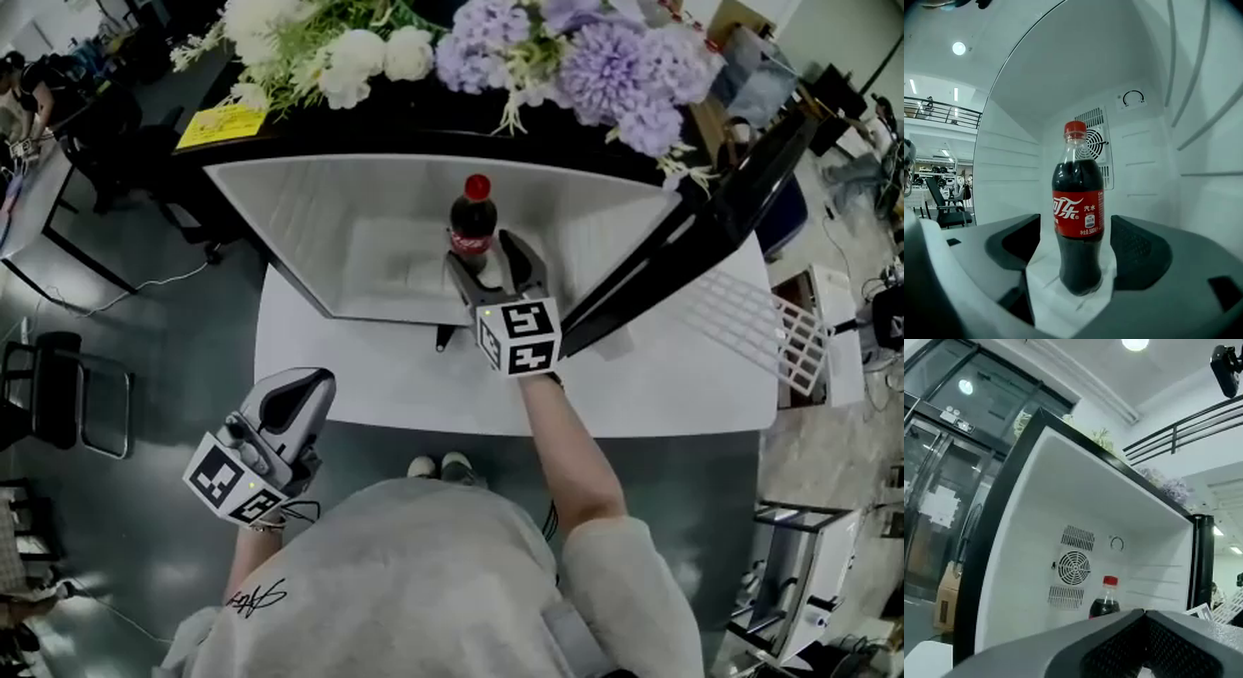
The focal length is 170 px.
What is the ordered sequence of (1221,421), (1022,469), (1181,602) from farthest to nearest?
(1221,421), (1181,602), (1022,469)

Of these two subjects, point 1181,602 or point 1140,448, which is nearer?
point 1181,602

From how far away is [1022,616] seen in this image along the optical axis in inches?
14.12

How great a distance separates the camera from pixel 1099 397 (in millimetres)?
3996

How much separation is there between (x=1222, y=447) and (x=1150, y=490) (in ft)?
7.412

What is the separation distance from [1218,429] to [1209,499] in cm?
119.4

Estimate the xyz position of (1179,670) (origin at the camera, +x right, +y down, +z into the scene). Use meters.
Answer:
(0.043, 0.080, 0.053)

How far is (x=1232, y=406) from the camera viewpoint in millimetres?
1722

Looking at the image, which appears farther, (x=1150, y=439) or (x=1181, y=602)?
(x=1150, y=439)

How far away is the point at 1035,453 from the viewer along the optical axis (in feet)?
0.726

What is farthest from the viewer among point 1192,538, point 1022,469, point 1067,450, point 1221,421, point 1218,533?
point 1218,533

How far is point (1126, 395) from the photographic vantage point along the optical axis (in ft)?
12.954

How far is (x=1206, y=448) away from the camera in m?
1.851

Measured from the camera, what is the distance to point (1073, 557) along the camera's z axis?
1.389ft

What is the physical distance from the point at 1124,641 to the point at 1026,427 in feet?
0.778

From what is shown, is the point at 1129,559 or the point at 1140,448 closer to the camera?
the point at 1129,559

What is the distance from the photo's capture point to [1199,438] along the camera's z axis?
6.740 feet

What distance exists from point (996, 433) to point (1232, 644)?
13.028ft

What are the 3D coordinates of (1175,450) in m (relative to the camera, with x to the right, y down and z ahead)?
(1.534, -0.997, 2.418)

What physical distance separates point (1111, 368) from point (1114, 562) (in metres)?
4.579

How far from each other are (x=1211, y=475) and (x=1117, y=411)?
324.6cm

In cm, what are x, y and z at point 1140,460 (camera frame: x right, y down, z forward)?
(120.9, -95.3, 314.9)

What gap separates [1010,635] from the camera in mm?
337
